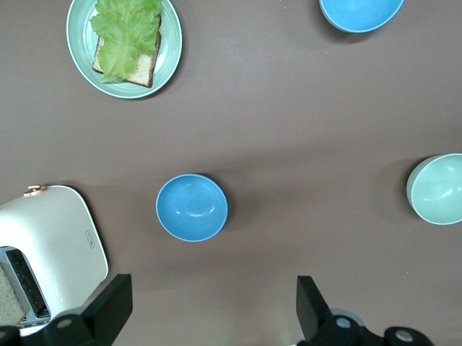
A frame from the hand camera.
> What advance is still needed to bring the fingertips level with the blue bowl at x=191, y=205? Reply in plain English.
Ignoring sideways offset, the blue bowl at x=191, y=205 is ahead of the fingertips along the gripper's pointing direction by 40.3 cm.
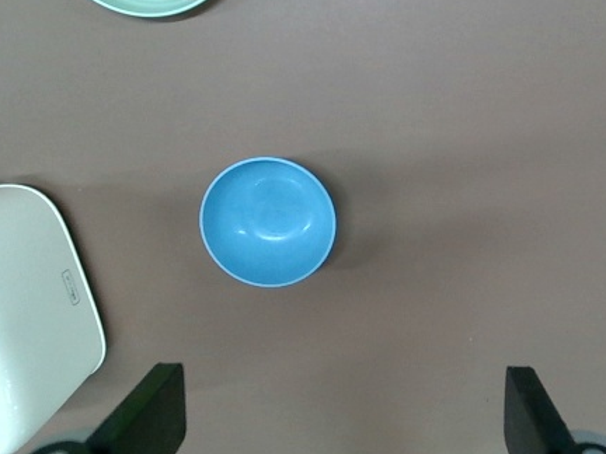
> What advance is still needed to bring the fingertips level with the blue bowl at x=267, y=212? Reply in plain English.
Ignoring sideways offset, the blue bowl at x=267, y=212 is ahead of the fingertips along the gripper's pointing direction by 41.9 cm.
